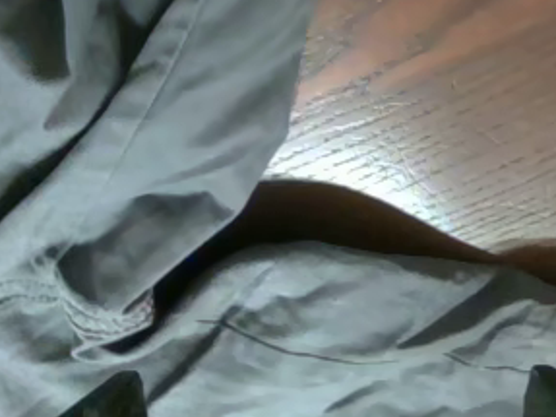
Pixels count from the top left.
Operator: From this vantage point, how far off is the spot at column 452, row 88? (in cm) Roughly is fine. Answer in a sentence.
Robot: In camera coordinates, the spot at column 452, row 88 has a depth of 21 cm.
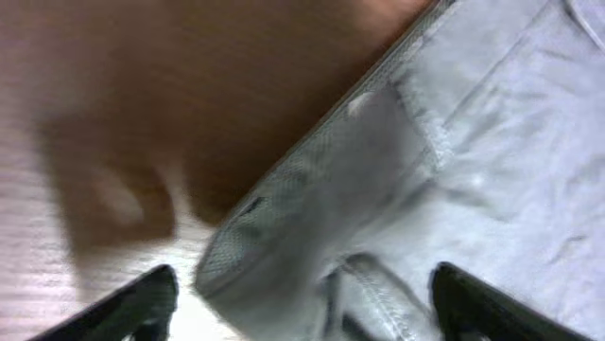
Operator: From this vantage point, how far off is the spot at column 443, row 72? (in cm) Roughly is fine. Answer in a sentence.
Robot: In camera coordinates, the spot at column 443, row 72 has a depth of 15 cm.
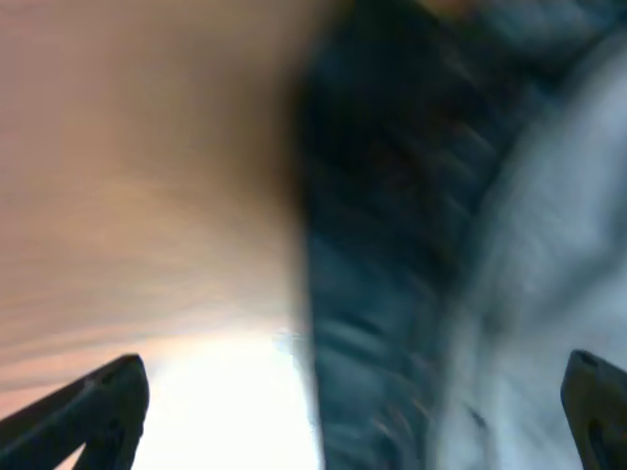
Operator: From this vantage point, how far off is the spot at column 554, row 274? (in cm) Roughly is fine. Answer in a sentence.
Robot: In camera coordinates, the spot at column 554, row 274 has a depth of 21 cm.
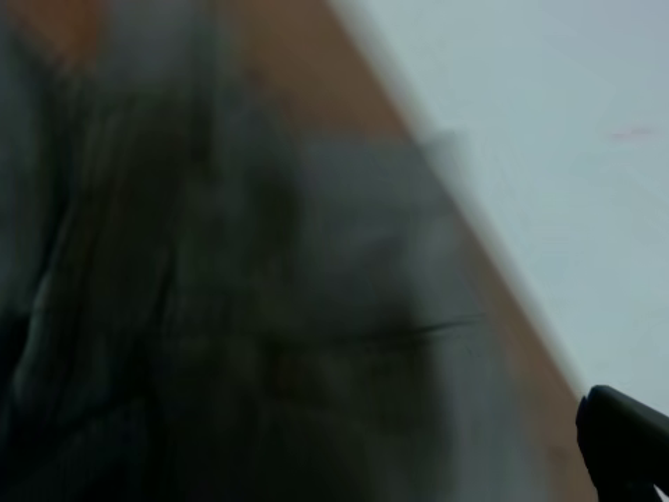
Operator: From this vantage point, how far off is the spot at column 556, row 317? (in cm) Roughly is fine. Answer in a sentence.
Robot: In camera coordinates, the spot at column 556, row 317 has a depth of 48 cm.
